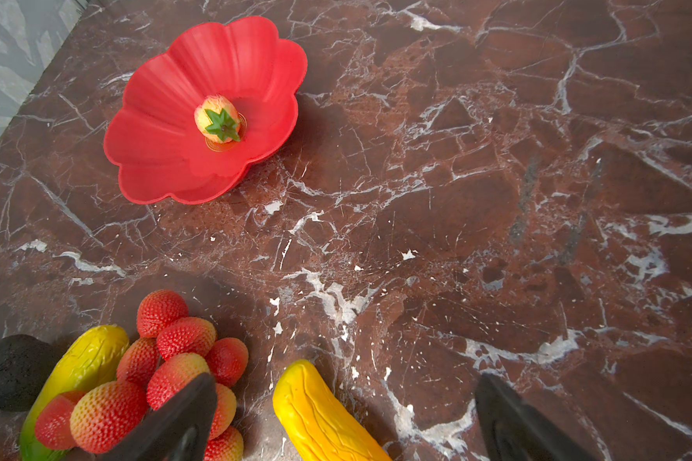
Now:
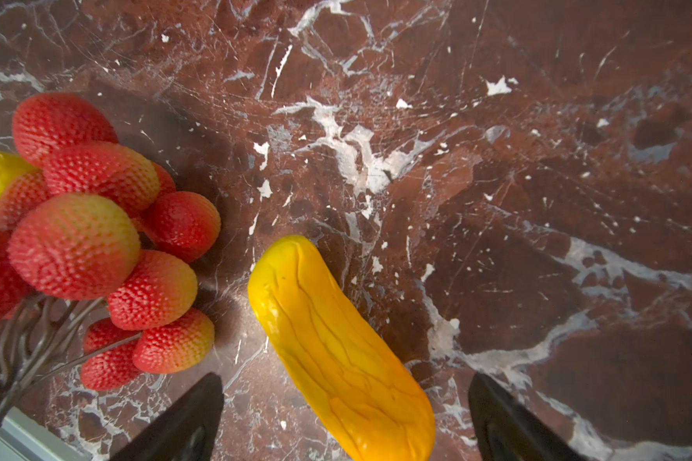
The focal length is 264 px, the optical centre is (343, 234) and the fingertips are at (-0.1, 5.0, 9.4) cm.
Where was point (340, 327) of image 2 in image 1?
[333, 420]
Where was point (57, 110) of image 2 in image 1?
[163, 302]
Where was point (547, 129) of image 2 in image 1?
[438, 276]
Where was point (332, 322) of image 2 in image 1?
[328, 417]
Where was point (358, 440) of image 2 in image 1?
out of view
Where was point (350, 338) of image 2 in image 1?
[340, 427]
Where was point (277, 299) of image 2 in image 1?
[293, 405]
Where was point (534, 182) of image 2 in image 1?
[438, 307]
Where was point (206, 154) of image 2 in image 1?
[238, 308]
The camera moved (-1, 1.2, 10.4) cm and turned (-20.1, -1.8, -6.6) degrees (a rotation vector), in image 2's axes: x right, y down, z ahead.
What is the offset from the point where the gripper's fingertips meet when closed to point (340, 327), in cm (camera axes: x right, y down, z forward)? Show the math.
In image 1: (333, 420)
Lens distortion: small, but non-square pixels can throw off triangulation
Depth by eye ≈ 12.5 cm
Right of the camera ≈ -0.1 cm
Down from the camera ≈ 4.1 cm
From the fingertips = (right, down, depth) - fingertips = (-0.1, 4.1, 12.5) - (-0.1, 5.0, 9.4) = (0.0, -0.9, 3.1) cm
Would the fingertips close on that exact spot? no
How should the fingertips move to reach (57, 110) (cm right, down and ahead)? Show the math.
In image 1: (163, 302)
Lens distortion: small
Without the rotation = (163, 302) rotated by (20.1, 1.8, 6.6) degrees = (176, 188)
Disparity in x = 176 - 57 = 119 px
Pixels from centre = 176 - 343 = -167 px
Depth = (focal length × move right - pixels from centre × move ahead) / disparity = (264 × (-1) - (-167) × 10.4) / 119 = (-264 - (-1736.8)) / 119 = 1472.8 / 119 = 12.4 cm
Right of the camera ≈ -13.4 cm
Down from the camera ≈ -5.5 cm
From the fingertips = (right, down, depth) - fingertips = (-13.4, -5.5, 12.4) - (-0.1, 5.0, 9.4) = (-13.3, -10.5, 3.0) cm
Would the fingertips close on that exact spot? no
